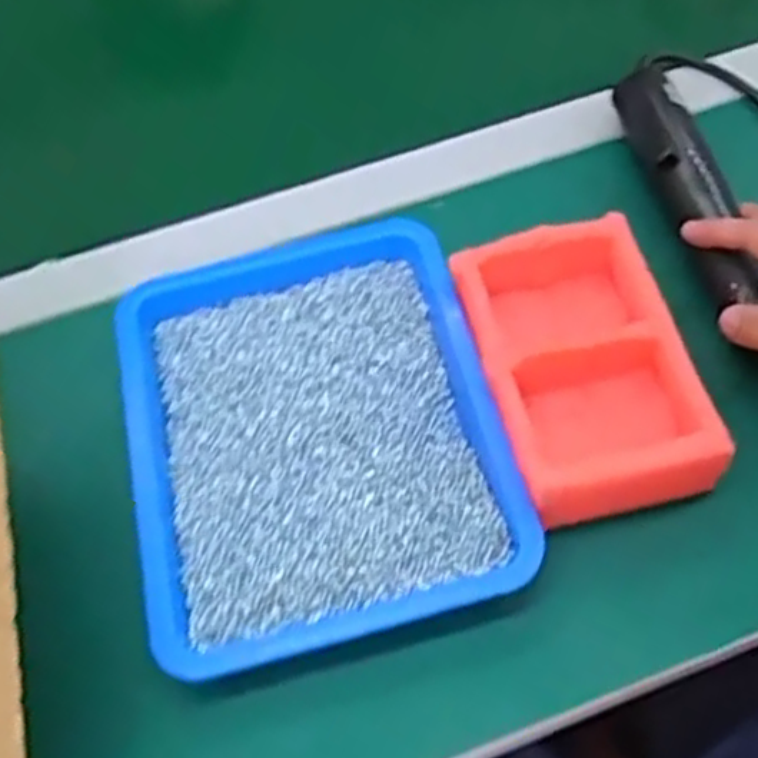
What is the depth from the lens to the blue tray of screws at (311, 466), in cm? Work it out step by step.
Opposite edges: (145, 619), (534, 506)
Real size across the line of sight ≈ 20.3 cm
Size in pixels = √((534 - 145)² + (619 - 506)²) = 405 px
Focal length ≈ 970 px
Distance from the camera = focal length · real size / size in pixels = 970 · 20.3 / 405 = 48.6 cm
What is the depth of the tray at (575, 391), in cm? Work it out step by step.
Opposite edges: (541, 225), (646, 509)
Real size across the line of sight ≈ 14.8 cm
Size in pixels = √((646 - 541)² + (509 - 225)²) = 303 px
Distance from the camera = focal length · real size / size in pixels = 970 · 14.8 / 303 = 47.4 cm
